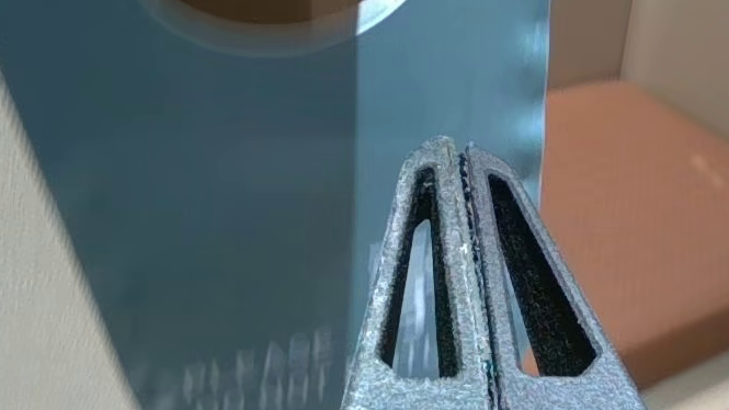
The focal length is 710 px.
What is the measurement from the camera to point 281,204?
144mm

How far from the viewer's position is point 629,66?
1025 millimetres

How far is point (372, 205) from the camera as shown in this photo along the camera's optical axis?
14.4 cm

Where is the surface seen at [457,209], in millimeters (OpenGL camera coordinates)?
(13, -1, -102)

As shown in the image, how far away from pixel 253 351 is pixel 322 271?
24mm

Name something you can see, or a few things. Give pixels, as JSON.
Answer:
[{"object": "blue sign", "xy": [216, 204]}]

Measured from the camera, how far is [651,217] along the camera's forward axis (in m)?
0.768

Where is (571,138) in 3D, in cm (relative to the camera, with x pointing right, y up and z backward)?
(26.5, 8.5, -90.5)

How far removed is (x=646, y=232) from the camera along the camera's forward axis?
74.4 centimetres

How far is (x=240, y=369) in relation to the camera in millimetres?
157

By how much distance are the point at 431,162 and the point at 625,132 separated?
866 millimetres

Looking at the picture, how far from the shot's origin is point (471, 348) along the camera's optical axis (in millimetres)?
81

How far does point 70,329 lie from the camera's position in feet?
0.667
